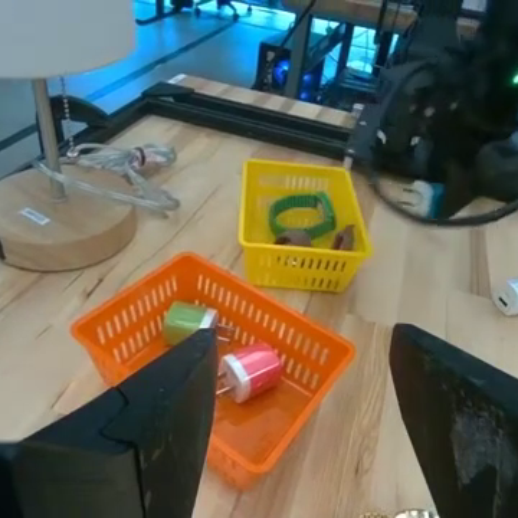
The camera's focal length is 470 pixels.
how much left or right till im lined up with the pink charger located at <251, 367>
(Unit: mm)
It's 22 mm left.
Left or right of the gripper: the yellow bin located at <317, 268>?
I'm going with right.
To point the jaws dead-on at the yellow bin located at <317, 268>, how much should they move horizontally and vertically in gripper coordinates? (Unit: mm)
To center the yellow bin located at <317, 268> on the tool axis, the gripper moves 32 mm right and 88 mm down.
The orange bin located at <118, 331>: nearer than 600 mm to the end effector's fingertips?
yes
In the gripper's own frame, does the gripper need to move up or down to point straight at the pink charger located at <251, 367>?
Go down.
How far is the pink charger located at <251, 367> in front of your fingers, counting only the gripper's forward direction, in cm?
18 cm forward.
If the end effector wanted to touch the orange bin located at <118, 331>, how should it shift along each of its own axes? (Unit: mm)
Move the gripper 115 mm left, 101 mm down and 193 mm forward.
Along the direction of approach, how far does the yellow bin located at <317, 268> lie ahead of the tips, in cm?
Still 29 cm.
